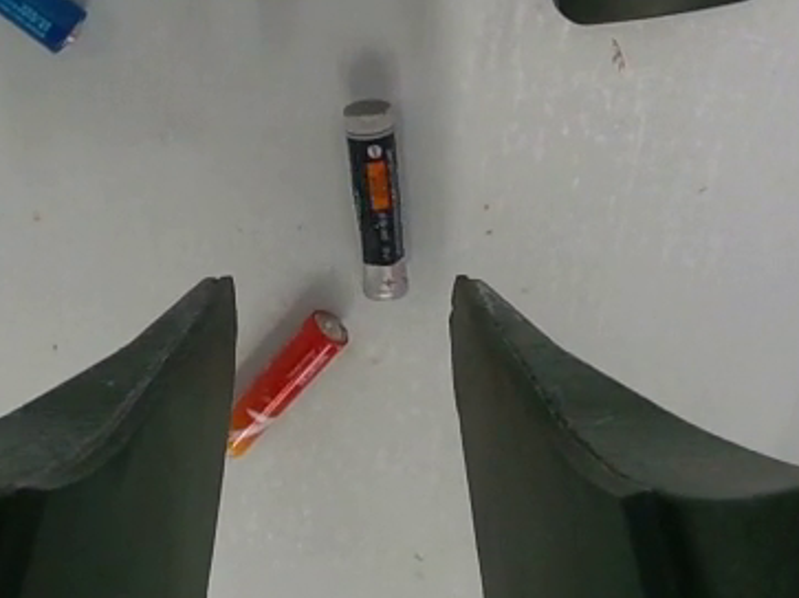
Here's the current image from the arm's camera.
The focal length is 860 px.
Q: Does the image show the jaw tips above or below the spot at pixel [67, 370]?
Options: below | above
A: above
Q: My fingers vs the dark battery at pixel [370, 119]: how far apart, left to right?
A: Right: 0.5 centimetres
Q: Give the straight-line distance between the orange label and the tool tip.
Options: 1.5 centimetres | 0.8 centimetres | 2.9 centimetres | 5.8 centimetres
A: 2.9 centimetres
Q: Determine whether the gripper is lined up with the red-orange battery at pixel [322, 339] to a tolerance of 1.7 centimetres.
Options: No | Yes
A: No
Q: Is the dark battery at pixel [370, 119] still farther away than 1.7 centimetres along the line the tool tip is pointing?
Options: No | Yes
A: Yes
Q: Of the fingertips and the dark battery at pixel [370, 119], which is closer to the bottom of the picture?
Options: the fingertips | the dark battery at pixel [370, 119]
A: the fingertips
